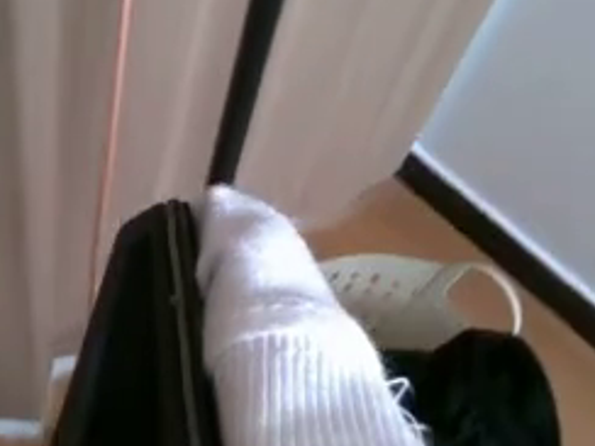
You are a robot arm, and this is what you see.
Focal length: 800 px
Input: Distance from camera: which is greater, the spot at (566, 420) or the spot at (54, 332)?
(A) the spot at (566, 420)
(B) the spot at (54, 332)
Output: (A) the spot at (566, 420)
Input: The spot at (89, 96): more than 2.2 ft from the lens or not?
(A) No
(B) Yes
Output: (B) Yes
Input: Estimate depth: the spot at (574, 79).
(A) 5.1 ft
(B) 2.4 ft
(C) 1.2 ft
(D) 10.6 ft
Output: (A) 5.1 ft
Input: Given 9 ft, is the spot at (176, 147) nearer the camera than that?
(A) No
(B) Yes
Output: (B) Yes
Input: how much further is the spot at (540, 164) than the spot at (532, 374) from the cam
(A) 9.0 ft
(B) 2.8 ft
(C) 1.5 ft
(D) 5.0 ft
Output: (C) 1.5 ft
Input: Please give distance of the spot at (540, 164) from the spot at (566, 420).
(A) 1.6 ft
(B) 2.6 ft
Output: (A) 1.6 ft
